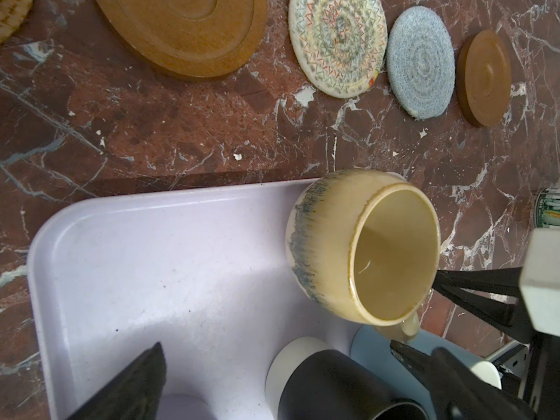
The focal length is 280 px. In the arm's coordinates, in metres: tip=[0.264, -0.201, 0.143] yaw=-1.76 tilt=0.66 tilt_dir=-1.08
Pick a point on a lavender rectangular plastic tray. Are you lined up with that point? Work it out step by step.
Lavender rectangular plastic tray: pixel (156, 258)
Where the gripper would land if lowered straight down: (203, 267)
Gap right in the image ≈ -0.031 m
Gap up in the image ≈ 0.010 m
Image right, in the arm's axes = (cos(yaw), sin(yaw)) = (cos(-1.76), sin(-1.76)) = (-0.188, -0.982)
Image up, in the arm's axes = (-sin(yaw), cos(yaw)) = (0.982, -0.188)
Move = gap right × image right + gap up × image up = -0.031 × (-0.188, -0.982) + 0.010 × (0.982, -0.188) = (0.016, 0.029) m
New position = tip + move = (0.264, -0.201) + (0.016, 0.029) = (0.280, -0.172) m
Distance to move = √(0.016² + 0.029²) = 0.033 m
Lined up (within 0.02 m)? 0.033 ≥ 0.02, so no
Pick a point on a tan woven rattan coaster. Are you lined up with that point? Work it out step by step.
Tan woven rattan coaster: pixel (2, 18)
Where the gripper would land if lowered straight down: (203, 267)
Gap right in the image ≈ -0.097 m
Gap up in the image ≈ 0.136 m
Image right, in the arm's axes = (cos(yaw), sin(yaw)) = (cos(-1.76), sin(-1.76)) = (-0.188, -0.982)
Image up, in the arm's axes = (-sin(yaw), cos(yaw)) = (0.982, -0.188)
Move = gap right × image right + gap up × image up = -0.097 × (-0.188, -0.982) + 0.136 × (0.982, -0.188) = (0.152, 0.070) m
New position = tip + move = (0.264, -0.201) + (0.152, 0.070) = (0.416, -0.131) m
Distance to move = √(0.152² + 0.070²) = 0.167 m
Lined up (within 0.02 m)? 0.167 ≥ 0.02, so no
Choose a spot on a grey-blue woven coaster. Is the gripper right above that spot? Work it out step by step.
Grey-blue woven coaster: pixel (421, 61)
Where the gripper would land if lowered straight down: (203, 267)
Gap right in the image ≈ 0.228 m
Gap up in the image ≈ 0.175 m
Image right, in the arm's axes = (cos(yaw), sin(yaw)) = (cos(-1.76), sin(-1.76)) = (-0.188, -0.982)
Image up, in the arm's axes = (-sin(yaw), cos(yaw)) = (0.982, -0.188)
Move = gap right × image right + gap up × image up = 0.228 × (-0.188, -0.982) + 0.175 × (0.982, -0.188) = (0.129, -0.257) m
New position = tip + move = (0.264, -0.201) + (0.129, -0.257) = (0.393, -0.458) m
Distance to move = √(0.129² + (-0.257)²) = 0.288 m
Lined up (within 0.02 m)? 0.288 ≥ 0.02, so no
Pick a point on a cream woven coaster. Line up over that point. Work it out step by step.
Cream woven coaster: pixel (337, 27)
Where the gripper would land if lowered straight down: (203, 267)
Gap right in the image ≈ 0.115 m
Gap up in the image ≈ 0.182 m
Image right, in the arm's axes = (cos(yaw), sin(yaw)) = (cos(-1.76), sin(-1.76)) = (-0.188, -0.982)
Image up, in the arm's axes = (-sin(yaw), cos(yaw)) = (0.982, -0.188)
Move = gap right × image right + gap up × image up = 0.115 × (-0.188, -0.982) + 0.182 × (0.982, -0.188) = (0.157, -0.147) m
New position = tip + move = (0.264, -0.201) + (0.157, -0.147) = (0.421, -0.348) m
Distance to move = √(0.157² + (-0.147)²) = 0.215 m
Lined up before moving (within 0.02 m)? 0.215 ≥ 0.02, so no
